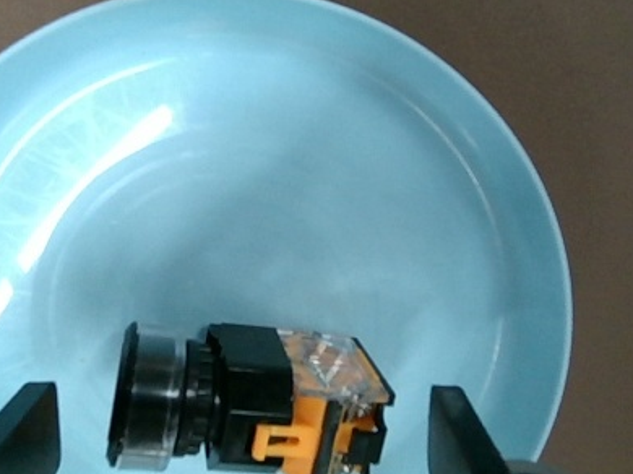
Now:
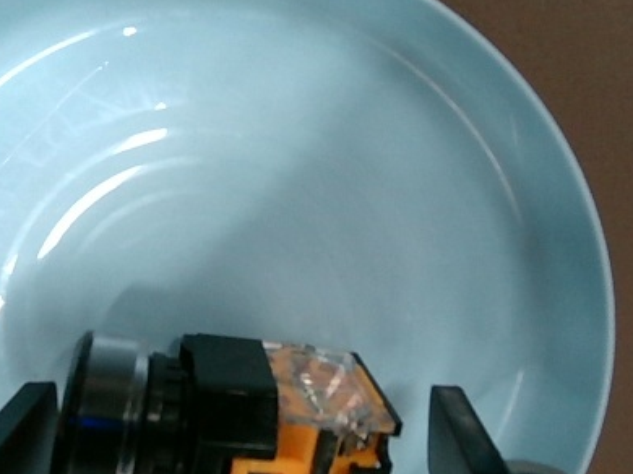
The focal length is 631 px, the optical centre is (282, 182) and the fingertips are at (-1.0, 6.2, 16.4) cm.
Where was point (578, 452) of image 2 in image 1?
[547, 409]
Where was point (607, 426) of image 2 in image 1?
[569, 386]
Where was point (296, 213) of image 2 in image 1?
[299, 211]
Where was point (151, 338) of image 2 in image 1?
[184, 327]
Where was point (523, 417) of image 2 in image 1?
[501, 383]
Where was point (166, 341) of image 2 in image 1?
[195, 329]
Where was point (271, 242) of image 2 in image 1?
[279, 237]
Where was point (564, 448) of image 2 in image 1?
[535, 406]
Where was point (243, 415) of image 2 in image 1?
[264, 389]
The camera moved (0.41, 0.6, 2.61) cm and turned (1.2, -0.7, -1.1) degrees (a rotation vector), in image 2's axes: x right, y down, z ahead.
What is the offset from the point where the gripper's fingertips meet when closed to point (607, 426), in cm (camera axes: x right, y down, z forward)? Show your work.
Same point in image 1: (569, 386)
Lens distortion: small
Without the rotation = (569, 386) rotated by (-1.2, 0.7, 1.1) degrees = (576, 408)
Shift in x = 576 - 607 = -31 px
Pixels from centre = 576 - 282 = 294 px
Depth = (focal length · move right - pixels from centre · move ahead) / shift = (631 · 0.41 - 294 · 2.61) / (-31) = (258.71 - 767.34) / (-31) = -508.63 / (-31) = 16.4 cm
Right of the camera = (x - centre x) · depth / focal length = (607 - 282) · 16.4 / 631 = 8.4 cm
Down from the camera = (y - centre y) · depth / focal length = (426 - 182) · 16.4 / 631 = 6.3 cm
From the fingertips = (right, down, depth) - fingertips = (8.4, 6.3, 16.4) - (-1.0, 6.2, 16.4) = (9.4, 0.1, 0.0) cm
Between the fingers? no
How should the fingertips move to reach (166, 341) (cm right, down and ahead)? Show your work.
Same point in image 1: (195, 329)
Lens distortion: small
Without the rotation = (195, 329) rotated by (-1.2, 0.7, 1.1) degrees = (199, 341)
Shift in x = 199 - 166 = 33 px
Pixels from centre = 199 - 282 = -83 px
Depth = (focal length · move right - pixels from centre · move ahead) / shift = (631 · 0.41 - (-83) · 2.61) / 33 = (258.71 - (-216.63)) / 33 = 475.34 / 33 = 14.4 cm
Right of the camera = (x - centre x) · depth / focal length = (166 - 282) · 14.4 / 631 = -2.6 cm
Down from the camera = (y - centre y) · depth / focal length = (341 - 182) · 14.4 / 631 = 3.6 cm
From the fingertips = (right, down, depth) - fingertips = (-2.6, 3.6, 14.4) - (-1.0, 6.2, 16.4) = (-1.6, -2.6, -2.0) cm
Between the fingers? no
